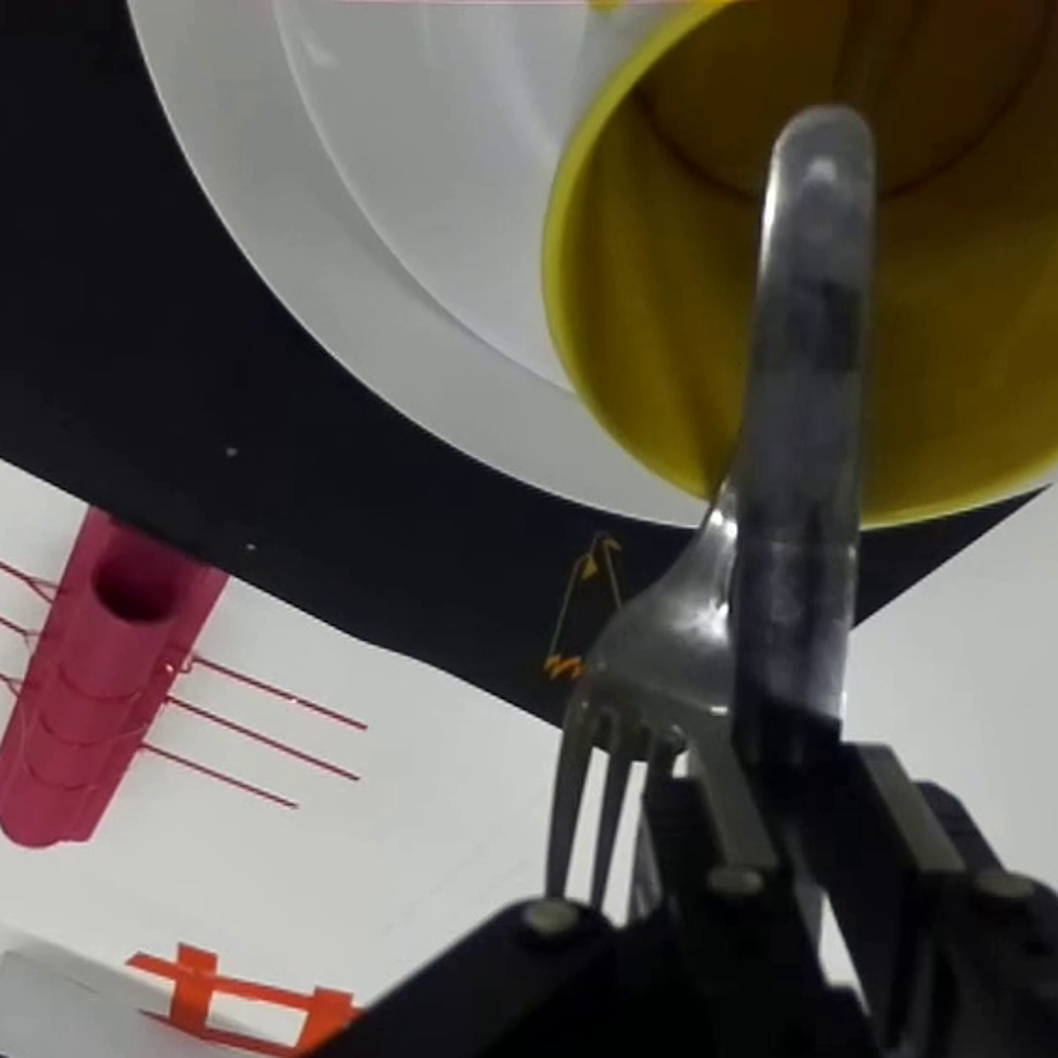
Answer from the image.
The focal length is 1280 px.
wondering how long the object at (812,376) is
[mm] 80 millimeters
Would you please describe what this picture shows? A dark gripper holds metal cutlery, including a fork, near a yellow container on a white dish, with a black mat below and pink and orange objects on a white surface.
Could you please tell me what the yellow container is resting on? A white plate or dish
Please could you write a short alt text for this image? A robot gripper holding metal cutlery by a yellow container on a white dish.
Does the object at (812,376) measure less than 32 millimeters from side to side? Return a boolean. true
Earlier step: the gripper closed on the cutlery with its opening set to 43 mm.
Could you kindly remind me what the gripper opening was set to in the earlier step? 43 mm
Check which of the object at (1021,318) and the object at (812,376) is farther from the camera. the object at (1021,318)
